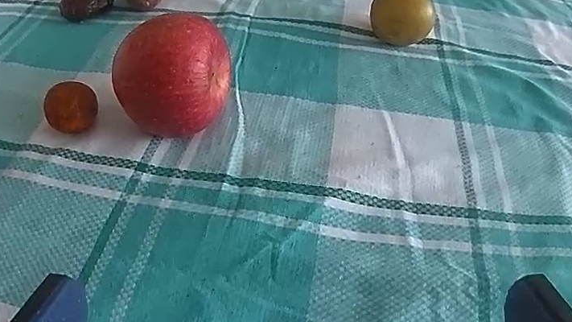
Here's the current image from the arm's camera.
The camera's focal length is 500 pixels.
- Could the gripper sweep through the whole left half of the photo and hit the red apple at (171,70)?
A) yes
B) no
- A
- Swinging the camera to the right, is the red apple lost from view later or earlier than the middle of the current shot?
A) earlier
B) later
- A
